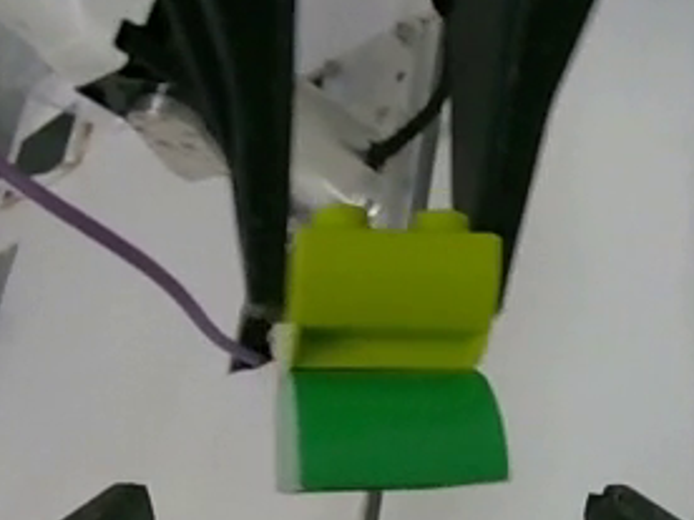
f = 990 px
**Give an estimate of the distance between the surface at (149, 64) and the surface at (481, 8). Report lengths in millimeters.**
291 mm

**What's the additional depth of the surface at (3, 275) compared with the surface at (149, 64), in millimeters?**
483 mm

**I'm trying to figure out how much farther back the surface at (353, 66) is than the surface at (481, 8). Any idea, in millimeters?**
422 mm

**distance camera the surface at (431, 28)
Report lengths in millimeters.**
563 mm

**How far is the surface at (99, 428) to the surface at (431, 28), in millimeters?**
336 mm

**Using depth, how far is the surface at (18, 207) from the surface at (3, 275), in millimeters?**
78 mm

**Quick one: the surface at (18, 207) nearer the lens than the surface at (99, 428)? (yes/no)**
no

